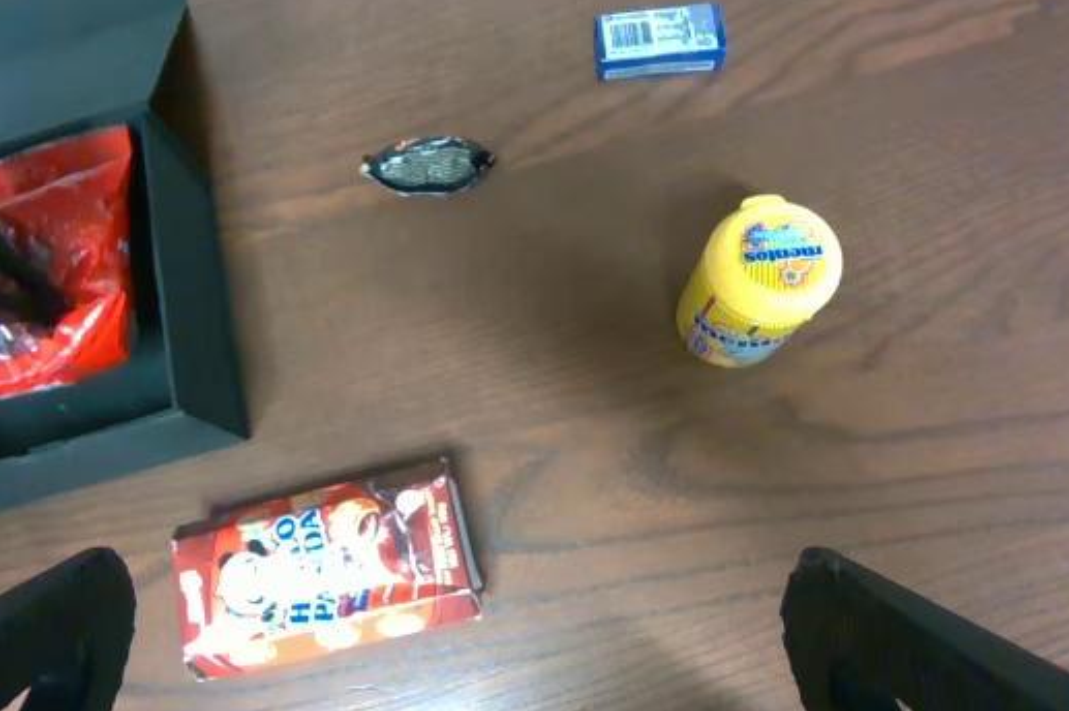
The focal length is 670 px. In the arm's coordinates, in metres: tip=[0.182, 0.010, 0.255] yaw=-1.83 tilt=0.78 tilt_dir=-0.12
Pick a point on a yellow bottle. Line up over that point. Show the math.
Yellow bottle: pixel (766, 275)
Spot straight below the gripper: (523, 597)
Error right in the picture ≈ 0.110 m
Error up in the picture ≈ 0.132 m
Picture right, in the arm's axes = (cos(yaw), sin(yaw)) = (cos(-1.83), sin(-1.83)) = (-0.256, -0.967)
Picture up, in the arm's axes = (-sin(yaw), cos(yaw)) = (0.967, -0.256)
Move = error right * picture right + error up * picture up = 0.110 * (-0.256, -0.967) + 0.132 * (0.967, -0.256) = (0.099, -0.140) m
Target = tip + move = (0.182, 0.010) + (0.099, -0.140) = (0.281, -0.130) m
Length of the move = sqrt(0.099^2 + (-0.140)^2) = 0.171 m
Lined up before moving (within 0.02 m)? 0.171 >= 0.02, so no
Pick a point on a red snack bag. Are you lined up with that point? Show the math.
Red snack bag: pixel (329, 569)
Spot straight below the gripper: (523, 597)
Error right in the picture ≈ -0.089 m
Error up in the picture ≈ 0.012 m
Picture right, in the arm's axes = (cos(yaw), sin(yaw)) = (cos(-1.83), sin(-1.83)) = (-0.256, -0.967)
Picture up, in the arm's axes = (-sin(yaw), cos(yaw)) = (0.967, -0.256)
Move = error right * picture right + error up * picture up = -0.089 * (-0.256, -0.967) + 0.012 * (0.967, -0.256) = (0.034, 0.083) m
Target = tip + move = (0.182, 0.010) + (0.034, 0.083) = (0.216, 0.093) m
Length of the move = sqrt(0.034^2 + 0.083^2) = 0.090 m
Lined up (within 0.02 m)? 0.090 >= 0.02, so no
